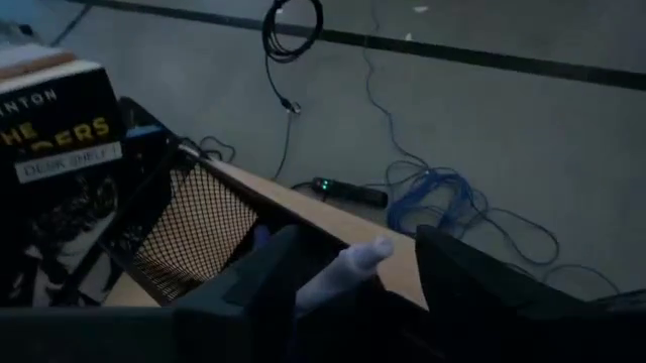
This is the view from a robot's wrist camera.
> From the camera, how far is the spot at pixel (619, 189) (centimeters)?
90.0
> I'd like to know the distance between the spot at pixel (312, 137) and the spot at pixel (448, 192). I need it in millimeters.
532
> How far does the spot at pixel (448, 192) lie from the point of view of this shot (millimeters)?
1018
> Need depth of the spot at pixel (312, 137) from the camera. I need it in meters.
1.258
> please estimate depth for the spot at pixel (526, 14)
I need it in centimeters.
127.5
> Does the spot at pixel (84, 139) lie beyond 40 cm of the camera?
no
